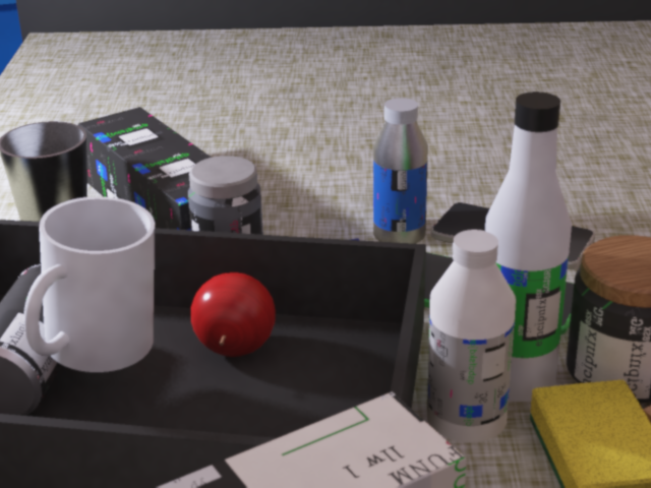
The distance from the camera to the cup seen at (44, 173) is 39.1 in.
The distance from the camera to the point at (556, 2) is 62.0 in.
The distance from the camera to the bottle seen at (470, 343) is 30.4 in.
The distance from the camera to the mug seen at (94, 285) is 30.5 in.
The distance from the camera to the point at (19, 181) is 39.5 in.
